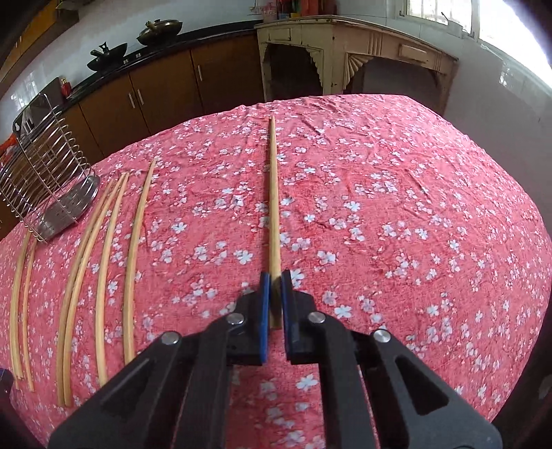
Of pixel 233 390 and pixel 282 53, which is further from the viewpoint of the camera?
pixel 282 53

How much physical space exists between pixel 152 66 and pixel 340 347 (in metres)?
1.330

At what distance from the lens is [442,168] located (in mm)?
193

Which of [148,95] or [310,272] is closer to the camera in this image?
[310,272]

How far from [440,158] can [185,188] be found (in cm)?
30.7

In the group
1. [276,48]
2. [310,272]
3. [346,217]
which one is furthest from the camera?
[276,48]

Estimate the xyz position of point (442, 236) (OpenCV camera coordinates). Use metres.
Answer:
(0.139, 0.009, 0.137)

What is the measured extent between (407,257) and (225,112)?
0.999ft

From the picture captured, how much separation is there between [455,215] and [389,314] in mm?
130

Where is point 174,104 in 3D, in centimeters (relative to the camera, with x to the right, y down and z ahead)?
(-59.5, -70.8, 99.5)

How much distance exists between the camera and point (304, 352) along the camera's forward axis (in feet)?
0.217

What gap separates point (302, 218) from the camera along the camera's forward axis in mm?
155

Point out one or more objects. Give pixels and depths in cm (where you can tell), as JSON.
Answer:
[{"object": "wire utensil holder", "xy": [52, 173]}, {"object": "cream sideboard", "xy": [345, 52], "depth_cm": 43.6}, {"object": "group", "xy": [104, 259], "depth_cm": 13.5}, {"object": "single chopstick", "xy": [273, 207], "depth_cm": 16.0}]

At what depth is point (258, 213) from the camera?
160mm

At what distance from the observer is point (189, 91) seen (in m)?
0.979

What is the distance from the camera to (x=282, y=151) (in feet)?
0.694

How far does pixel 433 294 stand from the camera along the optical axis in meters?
0.109

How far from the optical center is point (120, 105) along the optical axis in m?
0.822
